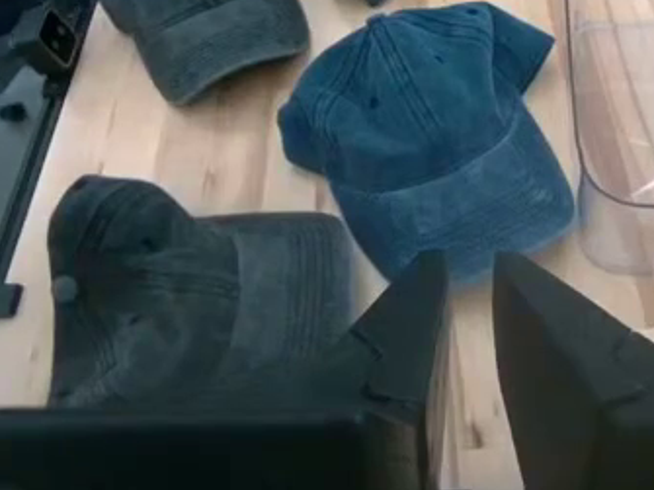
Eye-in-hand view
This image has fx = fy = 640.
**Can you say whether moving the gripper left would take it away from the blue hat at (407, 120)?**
no

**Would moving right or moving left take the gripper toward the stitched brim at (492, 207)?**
right

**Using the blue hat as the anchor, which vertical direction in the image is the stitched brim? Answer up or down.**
down

